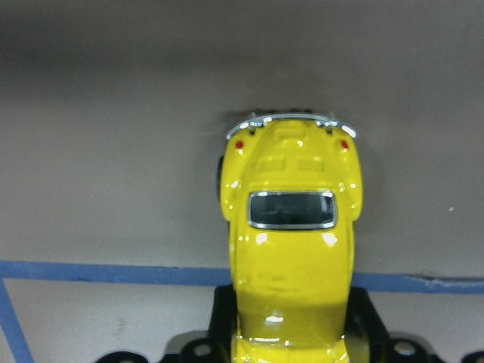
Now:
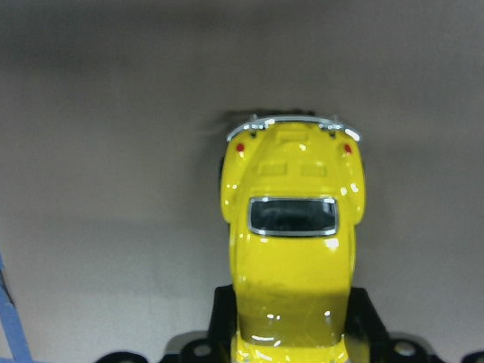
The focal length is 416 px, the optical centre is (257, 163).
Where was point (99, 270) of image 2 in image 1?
[58, 127]
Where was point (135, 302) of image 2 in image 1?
[103, 169]
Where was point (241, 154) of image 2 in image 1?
moved
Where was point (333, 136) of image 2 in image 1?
moved
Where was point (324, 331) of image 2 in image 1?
moved
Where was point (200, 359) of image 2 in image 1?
on the gripper
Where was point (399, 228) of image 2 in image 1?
[404, 31]
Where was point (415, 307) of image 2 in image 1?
[428, 146]
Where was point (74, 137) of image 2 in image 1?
out of view
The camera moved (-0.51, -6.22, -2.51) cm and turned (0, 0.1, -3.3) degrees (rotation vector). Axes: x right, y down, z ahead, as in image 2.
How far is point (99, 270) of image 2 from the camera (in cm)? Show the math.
Same point in image 1: (58, 127)
Lens distortion: small
Corrected for the turn = (58, 127) rotated by (0, -0.1, 3.3) degrees = (60, 116)
Shift in y = 116 - 270 = -154 px
Pixels from centre = 116 - 163 = -47 px
Depth = (focal length * move down - pixels from centre * move ahead) / shift = (416 * (-6.22) - (-47) * (-2.51)) / (-154) = (-2587.52 - 117.97) / (-154) = -2705.49 / (-154) = 17.6 cm
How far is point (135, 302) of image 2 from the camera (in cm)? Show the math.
Same point in image 1: (103, 169)
Lens distortion: small
Corrected for the turn = (103, 169) rotated by (0, -0.1, 3.3) degrees = (102, 160)
Shift in y = 160 - 302 = -142 px
Pixels from centre = 160 - 163 = -3 px
Depth = (focal length * move down - pixels from centre * move ahead) / shift = (416 * (-6.22) - (-3) * (-2.51)) / (-142) = (-2587.52 - 7.53) / (-142) = -2595.05 / (-142) = 18.3 cm
